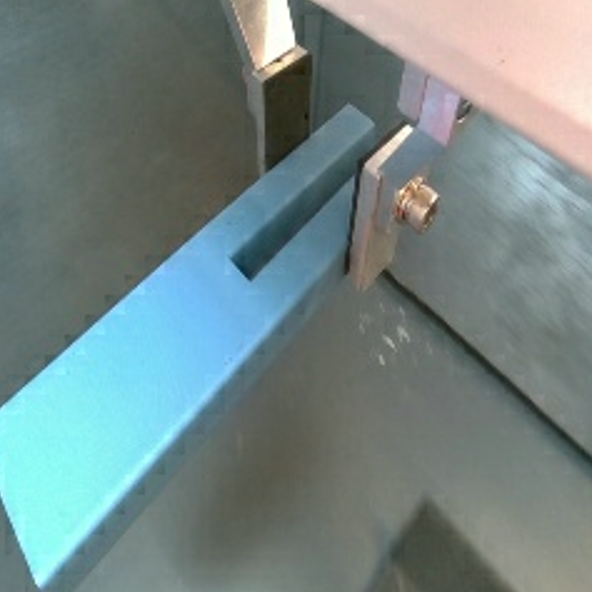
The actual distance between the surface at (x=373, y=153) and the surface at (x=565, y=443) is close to 30cm.
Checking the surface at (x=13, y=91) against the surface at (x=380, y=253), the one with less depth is the surface at (x=380, y=253).
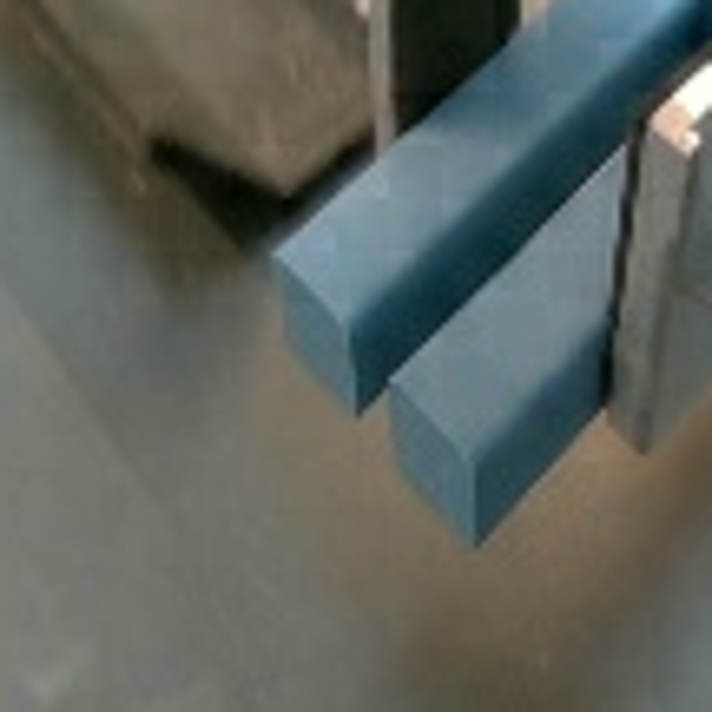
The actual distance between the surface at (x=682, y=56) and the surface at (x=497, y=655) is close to 9cm.
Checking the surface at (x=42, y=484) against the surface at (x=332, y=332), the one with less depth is the surface at (x=332, y=332).
